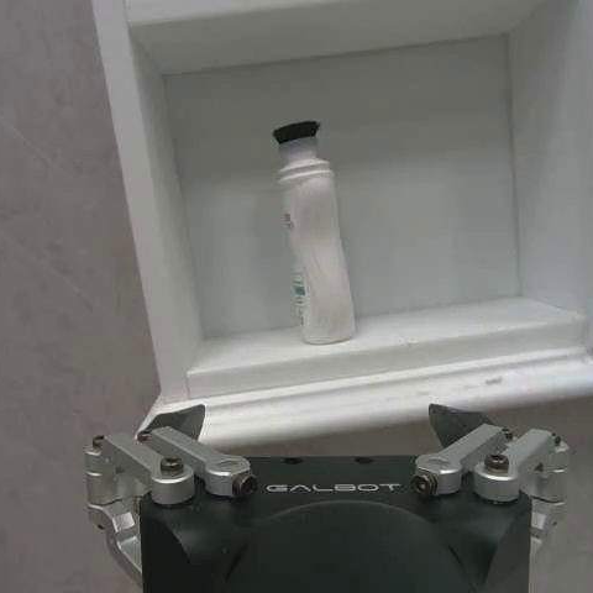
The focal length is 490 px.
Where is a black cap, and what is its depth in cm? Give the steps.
Pixel: (295, 131)
Edges: (275, 136), (319, 126)
Size in the image = sqrt((319 - 275)^2 + (136 - 126)^2) = 45 px
Real size: about 3.0 cm
Depth = focal length * real size / size in the image = 490 * 3.0 / 45 = 32.7 cm
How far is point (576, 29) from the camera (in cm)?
28.8
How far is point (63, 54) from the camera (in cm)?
36.8
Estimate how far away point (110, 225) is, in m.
0.391
